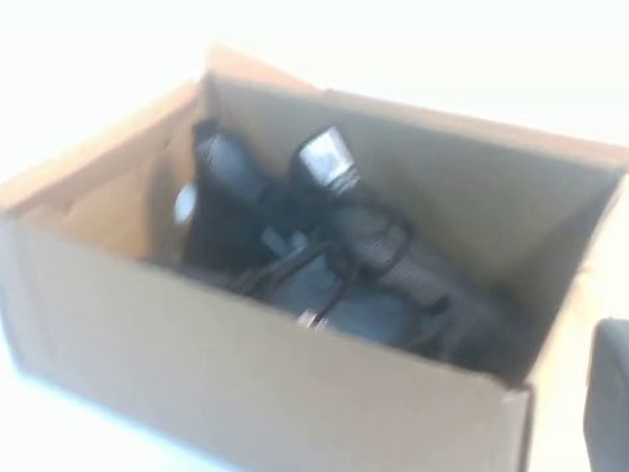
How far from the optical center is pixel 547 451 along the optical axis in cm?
40.9

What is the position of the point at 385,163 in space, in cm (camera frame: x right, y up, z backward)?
(4.9, 5.1, -55.0)

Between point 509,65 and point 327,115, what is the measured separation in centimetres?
28.2

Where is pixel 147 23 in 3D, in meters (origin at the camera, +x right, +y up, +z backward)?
(-0.183, 0.234, -0.880)

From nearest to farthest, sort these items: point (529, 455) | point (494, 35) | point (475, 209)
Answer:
point (529, 455), point (475, 209), point (494, 35)

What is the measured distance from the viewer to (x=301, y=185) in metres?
0.514

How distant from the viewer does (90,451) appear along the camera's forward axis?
431mm

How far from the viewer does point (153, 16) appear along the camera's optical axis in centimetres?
87.4

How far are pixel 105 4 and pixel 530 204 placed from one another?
571mm

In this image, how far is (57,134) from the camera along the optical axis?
2.376 ft

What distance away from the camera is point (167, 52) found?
2.928ft

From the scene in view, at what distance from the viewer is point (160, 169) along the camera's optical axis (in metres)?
0.559

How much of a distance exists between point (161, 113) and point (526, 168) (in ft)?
0.817

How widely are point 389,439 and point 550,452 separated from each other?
0.094 metres

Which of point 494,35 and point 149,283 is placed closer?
point 149,283

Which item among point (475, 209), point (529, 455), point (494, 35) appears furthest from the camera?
point (494, 35)

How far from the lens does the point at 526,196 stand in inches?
20.13

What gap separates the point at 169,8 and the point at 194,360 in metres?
0.537

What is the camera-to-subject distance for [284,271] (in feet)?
1.531

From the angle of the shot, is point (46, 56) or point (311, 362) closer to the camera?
point (311, 362)

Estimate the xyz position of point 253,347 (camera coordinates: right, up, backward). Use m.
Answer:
(-0.031, -0.057, -0.408)

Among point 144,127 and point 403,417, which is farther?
point 144,127
